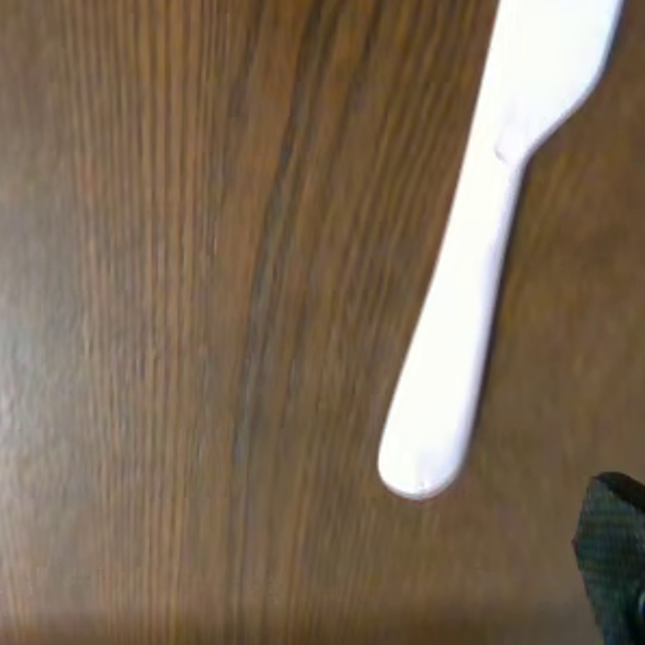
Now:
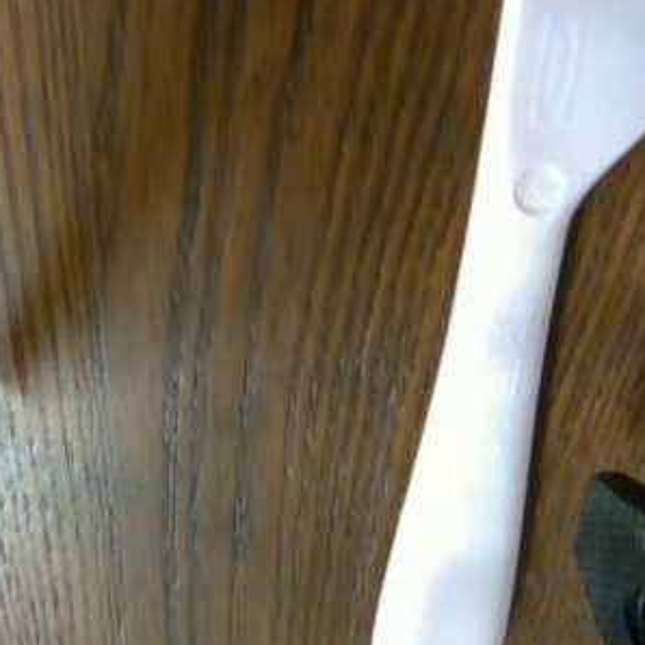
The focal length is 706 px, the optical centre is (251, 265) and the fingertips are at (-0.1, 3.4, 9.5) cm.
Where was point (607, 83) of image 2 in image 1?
[547, 84]
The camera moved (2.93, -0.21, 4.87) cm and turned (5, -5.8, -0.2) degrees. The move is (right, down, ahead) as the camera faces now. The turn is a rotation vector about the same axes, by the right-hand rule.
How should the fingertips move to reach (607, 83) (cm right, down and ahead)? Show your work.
Match in image 1: (547, 84)
Lens distortion: small
With the camera's turn undone = (547, 84) rotated by (-5, 5.8, 0.2) degrees = (629, 142)
Disparity in y = 142 - 83 = 59 px
Pixels from centre = 142 - 265 = -123 px
Depth = (focal length * move down - pixels from centre * move ahead) / disparity = (706 * (-0.21) - (-123) * 4.87) / 59 = (-148.26 - (-599.01)) / 59 = 450.75 / 59 = 7.6 cm
Right of the camera = (x - centre x) * depth / focal length = (607 - 251) * 7.6 / 706 = 3.8 cm
Down from the camera = (y - centre y) * depth / focal length = (83 - 265) * 7.6 / 706 = -2.0 cm
From the fingertips = (right, down, depth) - fingertips = (3.8, -2.0, 7.6) - (-0.1, 3.4, 9.5) = (3.9, -5.4, -1.9) cm
If I closed now, would that point be between the fingertips? no
